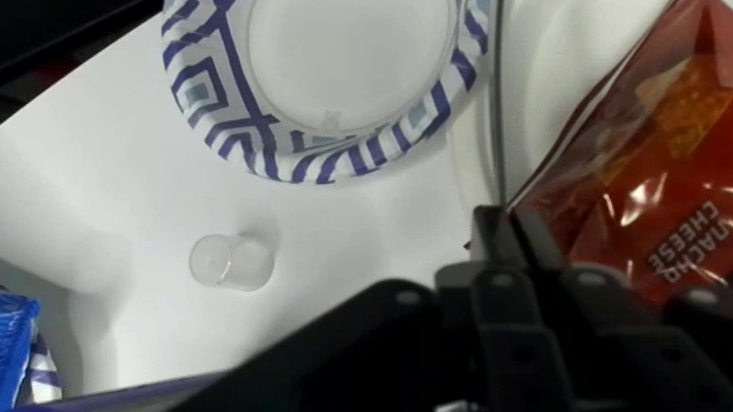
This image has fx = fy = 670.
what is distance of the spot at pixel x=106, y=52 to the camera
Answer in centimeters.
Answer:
roughly 35.8 centimeters
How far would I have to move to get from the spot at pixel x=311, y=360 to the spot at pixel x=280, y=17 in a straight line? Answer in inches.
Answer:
roughly 9.7 inches
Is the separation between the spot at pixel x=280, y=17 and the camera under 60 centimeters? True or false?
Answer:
true
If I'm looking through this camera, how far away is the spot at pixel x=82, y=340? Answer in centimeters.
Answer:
roughly 33.9 centimeters
